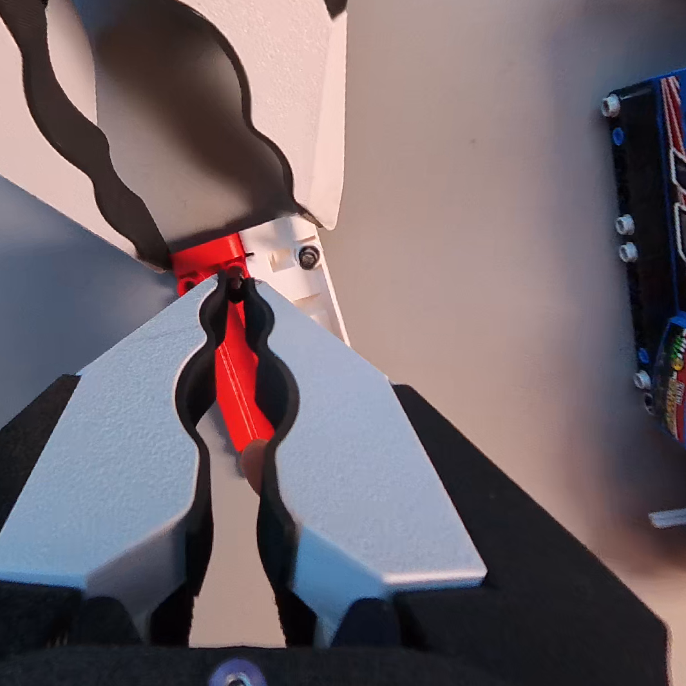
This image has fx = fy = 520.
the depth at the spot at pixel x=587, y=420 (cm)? 18.7 cm.
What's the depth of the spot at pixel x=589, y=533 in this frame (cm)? 20.1 cm.
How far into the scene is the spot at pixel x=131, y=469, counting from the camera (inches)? 2.9 in.
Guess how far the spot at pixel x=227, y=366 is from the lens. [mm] 159 mm.
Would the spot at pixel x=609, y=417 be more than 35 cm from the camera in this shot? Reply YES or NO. NO.
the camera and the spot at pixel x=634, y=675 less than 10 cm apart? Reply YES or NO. YES.
